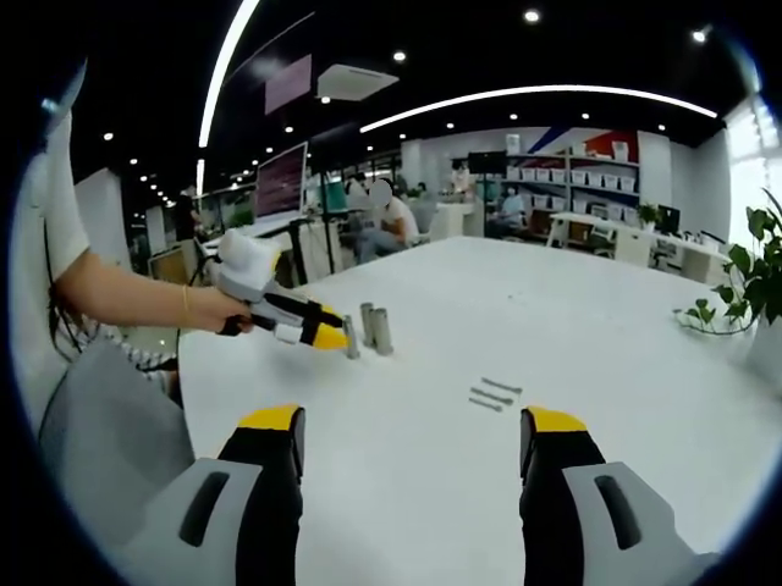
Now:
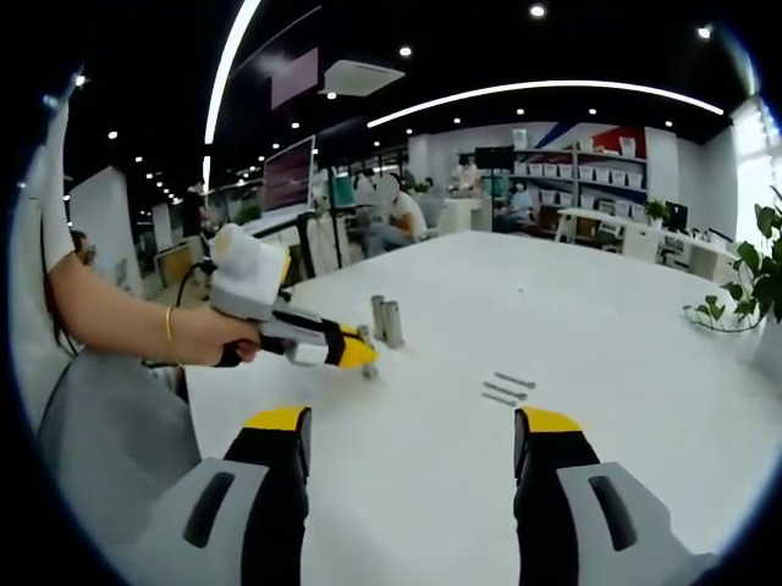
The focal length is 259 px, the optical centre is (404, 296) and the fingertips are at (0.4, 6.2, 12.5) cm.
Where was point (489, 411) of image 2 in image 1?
[478, 416]
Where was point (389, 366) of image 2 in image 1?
[378, 370]
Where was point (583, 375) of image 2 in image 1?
[571, 380]
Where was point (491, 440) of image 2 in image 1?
[478, 444]
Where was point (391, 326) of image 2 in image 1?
[380, 333]
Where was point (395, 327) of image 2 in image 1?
[384, 334]
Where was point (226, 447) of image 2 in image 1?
[220, 447]
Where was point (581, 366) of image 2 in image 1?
[569, 371]
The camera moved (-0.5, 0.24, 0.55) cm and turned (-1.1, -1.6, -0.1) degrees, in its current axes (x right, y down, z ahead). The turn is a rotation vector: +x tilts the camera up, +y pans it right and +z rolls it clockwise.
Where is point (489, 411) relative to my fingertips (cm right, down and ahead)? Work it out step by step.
Match in image 1: (478, 416)
Lens distortion: too large to triangulate
Estimated depth ≈ 23.5 cm
Right of the camera ≈ 8.7 cm
Down from the camera ≈ 11.7 cm
From the fingertips = (right, down, depth) − fingertips = (8.7, 11.7, 23.5) − (0.4, 6.2, 12.5) = (8.3, 5.5, 11.0) cm
Would closing now pinch that exact spot? no
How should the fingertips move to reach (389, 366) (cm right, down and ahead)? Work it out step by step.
Match in image 1: (378, 370)
Lens distortion: small
With the camera's turn undone = (378, 370) rotated by (1.1, 1.6, 0.1) degrees = (385, 364)
Disparity in x = 385 − 389 = -4 px, too small to triangulate
Estimated depth ≈ 31.8 cm
Right of the camera ≈ -1.9 cm
Down from the camera ≈ 8.8 cm
From the fingertips = (right, down, depth) − fingertips = (-1.9, 8.8, 31.8) − (0.4, 6.2, 12.5) = (-2.3, 2.6, 19.3) cm
Would closing now pinch that exact spot? no
